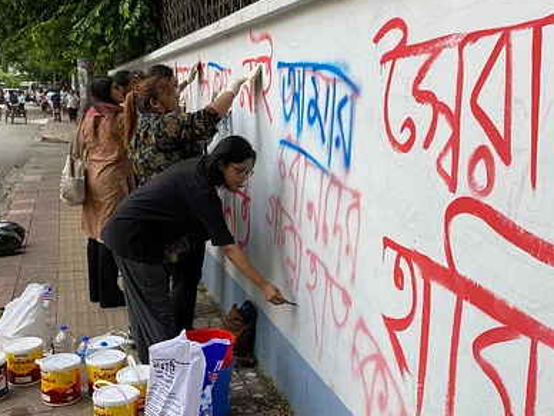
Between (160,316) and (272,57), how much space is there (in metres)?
1.52

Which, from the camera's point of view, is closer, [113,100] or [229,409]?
[229,409]

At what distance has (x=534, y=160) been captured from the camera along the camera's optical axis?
5.32ft

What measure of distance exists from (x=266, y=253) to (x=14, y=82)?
69031 millimetres

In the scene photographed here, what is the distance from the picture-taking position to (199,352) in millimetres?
2903

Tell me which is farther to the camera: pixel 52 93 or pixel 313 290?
pixel 52 93

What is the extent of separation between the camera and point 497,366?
1789 millimetres

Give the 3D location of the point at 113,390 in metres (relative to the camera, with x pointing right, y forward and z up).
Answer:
(-0.80, 3.31, -0.89)

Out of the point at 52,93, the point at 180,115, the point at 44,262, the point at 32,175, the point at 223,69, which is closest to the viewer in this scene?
the point at 180,115

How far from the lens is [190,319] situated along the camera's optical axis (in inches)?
168

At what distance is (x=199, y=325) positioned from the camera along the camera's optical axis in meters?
4.81

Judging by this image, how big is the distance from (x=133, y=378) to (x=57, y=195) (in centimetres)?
806

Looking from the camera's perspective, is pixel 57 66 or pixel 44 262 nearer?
pixel 44 262

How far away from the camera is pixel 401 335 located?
7.58 ft

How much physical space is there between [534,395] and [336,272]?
52.3 inches

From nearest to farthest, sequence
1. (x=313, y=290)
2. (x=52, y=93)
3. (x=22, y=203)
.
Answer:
(x=313, y=290), (x=22, y=203), (x=52, y=93)

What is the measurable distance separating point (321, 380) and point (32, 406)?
5.46 ft

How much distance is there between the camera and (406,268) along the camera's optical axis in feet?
7.45

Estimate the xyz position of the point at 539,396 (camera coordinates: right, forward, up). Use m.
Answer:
(0.64, 1.62, -0.46)

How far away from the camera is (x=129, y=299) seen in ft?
12.4

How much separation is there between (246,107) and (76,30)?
521 cm

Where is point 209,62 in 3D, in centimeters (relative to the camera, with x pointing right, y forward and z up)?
(-52, 524, 111)

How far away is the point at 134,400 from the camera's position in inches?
129
